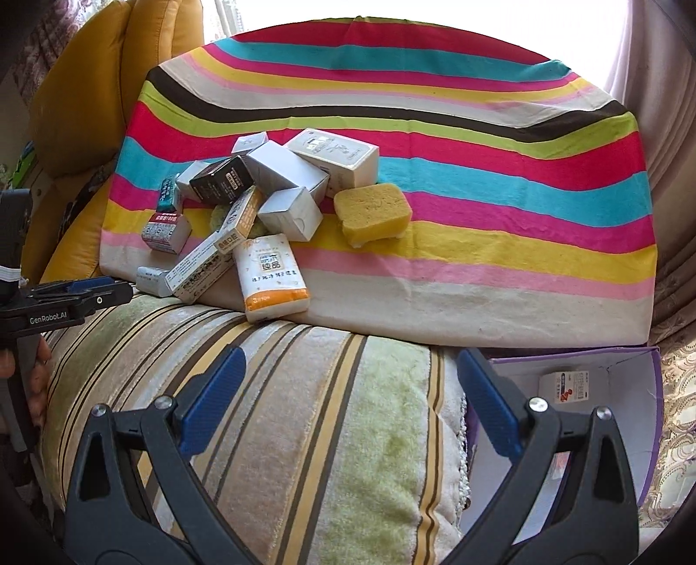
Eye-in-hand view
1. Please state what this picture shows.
The picture shows a pile of small boxes and other household items on a brightly striped cloth, with dark gripper jaws in the foreground.
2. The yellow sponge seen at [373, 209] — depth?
9.3 inches
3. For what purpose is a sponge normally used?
Cleaning and wiping surfaces
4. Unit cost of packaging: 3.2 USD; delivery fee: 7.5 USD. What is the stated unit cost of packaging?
The stated unit cost of packaging is 3.2 USD.
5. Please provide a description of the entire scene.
An assortment of small boxes, a soft white and orange package and a yellow sponge rests on a multicoloured striped cloth, with a striped cushioned surface in front of it. Dark gripper jaws with blue pads extend into the foreground, and another gripper device is held by a hand at the left. An open box with a purple edge stands at the lower right, and bright light enters from behind.
